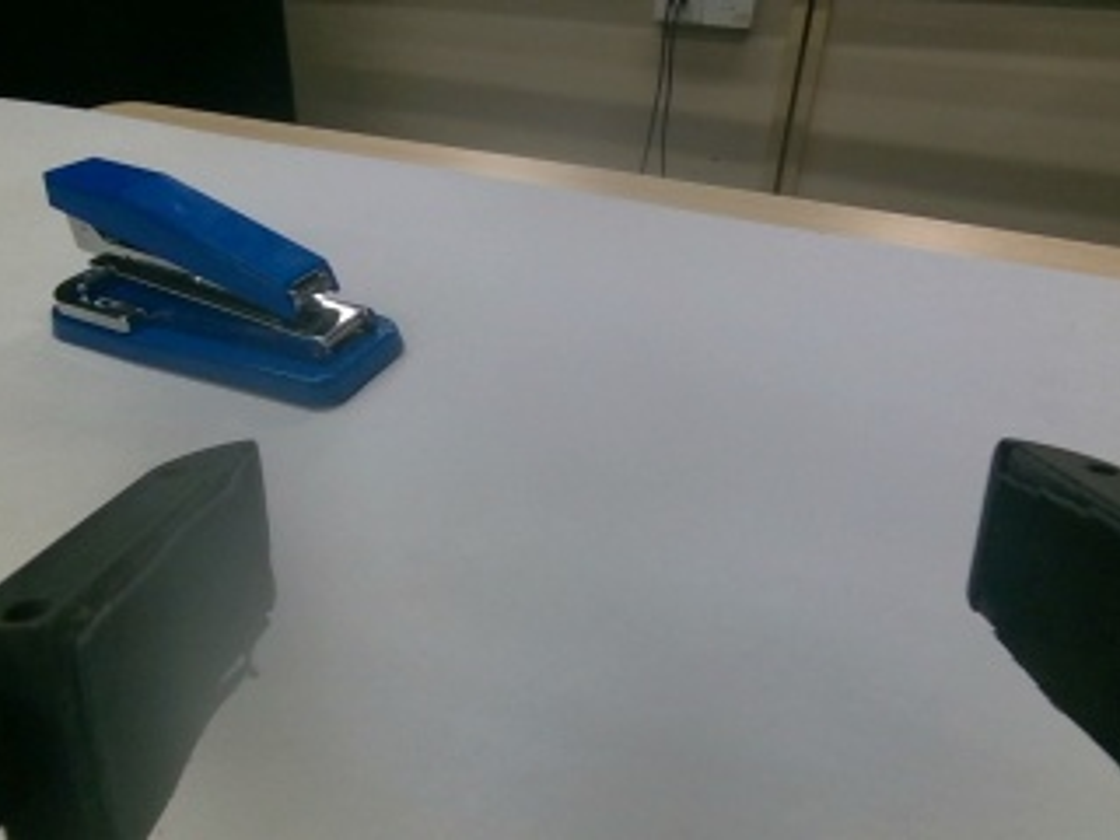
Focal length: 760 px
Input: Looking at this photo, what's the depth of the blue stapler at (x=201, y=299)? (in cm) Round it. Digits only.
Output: 26
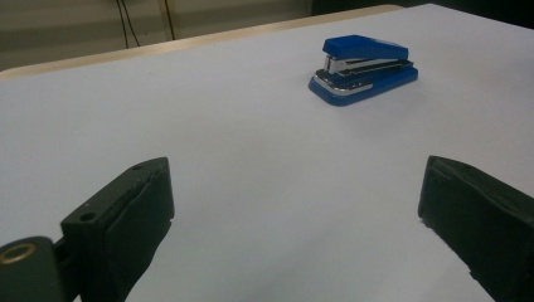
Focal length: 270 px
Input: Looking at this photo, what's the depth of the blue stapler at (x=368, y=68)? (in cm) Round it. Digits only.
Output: 30
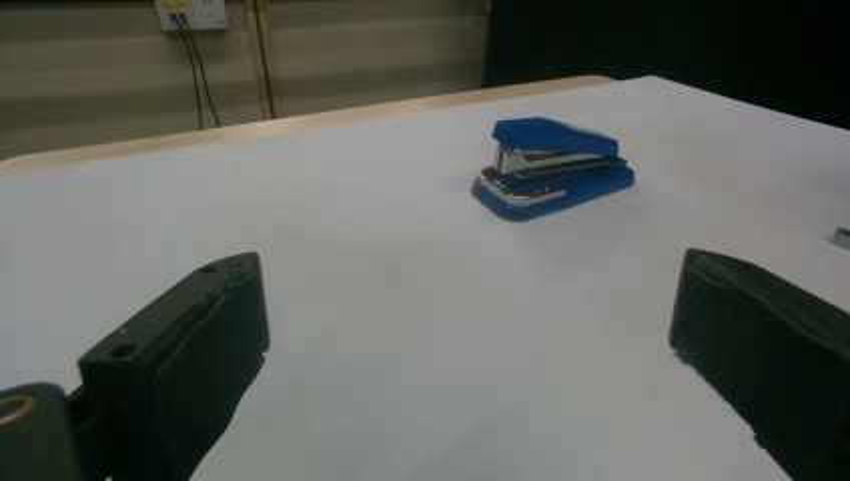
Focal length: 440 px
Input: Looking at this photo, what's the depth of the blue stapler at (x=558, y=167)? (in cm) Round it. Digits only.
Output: 32
